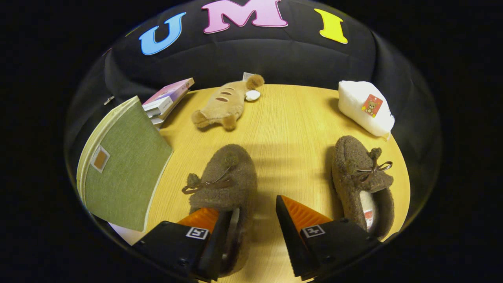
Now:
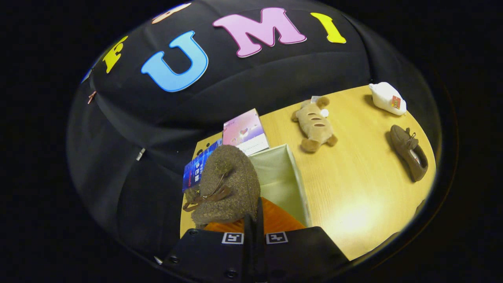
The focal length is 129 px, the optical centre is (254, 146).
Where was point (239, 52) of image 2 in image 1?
[206, 29]
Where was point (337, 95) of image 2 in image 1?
[296, 88]
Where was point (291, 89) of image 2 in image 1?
[245, 70]
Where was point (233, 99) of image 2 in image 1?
[186, 69]
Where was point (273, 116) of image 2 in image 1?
[212, 91]
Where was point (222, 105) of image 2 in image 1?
[176, 73]
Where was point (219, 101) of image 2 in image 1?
[175, 69]
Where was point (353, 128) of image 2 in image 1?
[277, 120]
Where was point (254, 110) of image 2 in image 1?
[190, 79]
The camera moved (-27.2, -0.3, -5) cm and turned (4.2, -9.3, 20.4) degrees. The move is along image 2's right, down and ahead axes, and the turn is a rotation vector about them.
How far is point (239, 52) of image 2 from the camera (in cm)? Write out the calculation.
Match in image 1: (206, 29)
Lens distortion: too large to triangulate
Depth by eye ≈ 39.9 cm
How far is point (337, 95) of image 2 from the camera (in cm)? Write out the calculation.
Match in image 1: (296, 88)
Lens distortion: too large to triangulate
Depth by eye ≈ 49.8 cm
